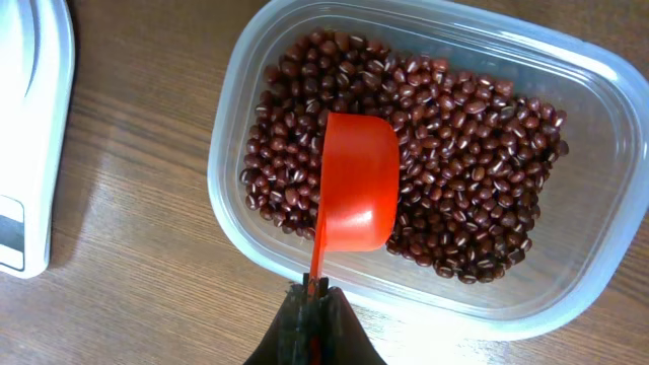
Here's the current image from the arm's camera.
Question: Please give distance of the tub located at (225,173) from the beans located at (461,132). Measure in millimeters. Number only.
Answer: 107

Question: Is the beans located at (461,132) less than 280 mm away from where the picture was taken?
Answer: yep

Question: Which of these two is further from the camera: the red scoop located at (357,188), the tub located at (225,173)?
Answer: tub

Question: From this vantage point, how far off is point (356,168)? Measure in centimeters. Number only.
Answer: 11.2

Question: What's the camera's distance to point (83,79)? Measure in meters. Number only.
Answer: 0.215

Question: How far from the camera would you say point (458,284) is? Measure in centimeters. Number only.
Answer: 16.1

